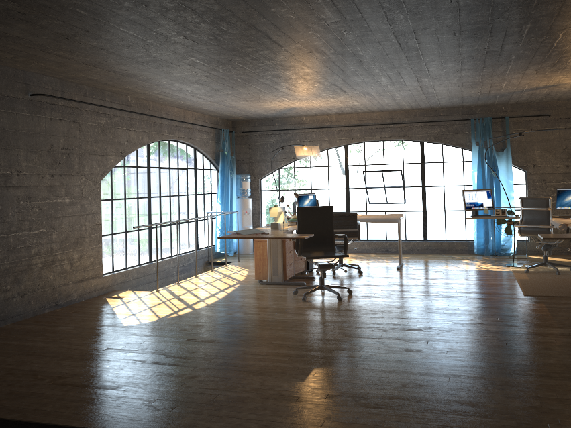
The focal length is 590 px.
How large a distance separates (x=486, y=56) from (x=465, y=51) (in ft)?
1.26

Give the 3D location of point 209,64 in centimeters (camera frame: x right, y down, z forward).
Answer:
(-78, -151, 590)

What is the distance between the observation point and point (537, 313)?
224 inches

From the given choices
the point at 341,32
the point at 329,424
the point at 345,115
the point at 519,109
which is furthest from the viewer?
the point at 345,115

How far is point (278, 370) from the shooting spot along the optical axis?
4200mm

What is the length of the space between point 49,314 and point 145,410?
312 cm

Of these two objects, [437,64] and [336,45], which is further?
[437,64]

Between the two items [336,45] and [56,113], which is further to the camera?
[56,113]

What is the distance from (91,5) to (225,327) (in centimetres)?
302

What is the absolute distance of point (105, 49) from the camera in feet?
16.7

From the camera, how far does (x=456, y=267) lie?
8.74 m

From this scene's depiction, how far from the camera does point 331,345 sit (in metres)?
4.80

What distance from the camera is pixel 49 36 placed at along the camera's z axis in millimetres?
4610

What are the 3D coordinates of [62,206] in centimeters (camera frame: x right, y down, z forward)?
(-247, -8, 654)

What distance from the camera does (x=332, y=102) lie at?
908 centimetres

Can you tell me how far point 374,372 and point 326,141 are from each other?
23.3 feet

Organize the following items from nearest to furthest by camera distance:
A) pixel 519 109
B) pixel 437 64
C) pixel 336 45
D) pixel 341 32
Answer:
pixel 341 32
pixel 336 45
pixel 437 64
pixel 519 109

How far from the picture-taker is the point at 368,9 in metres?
4.11

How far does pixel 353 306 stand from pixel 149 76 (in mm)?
3331

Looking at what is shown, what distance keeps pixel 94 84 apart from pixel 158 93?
101cm

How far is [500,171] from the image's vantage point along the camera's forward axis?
32.3 ft

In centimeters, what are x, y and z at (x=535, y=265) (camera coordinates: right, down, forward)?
(334, 69, 806)
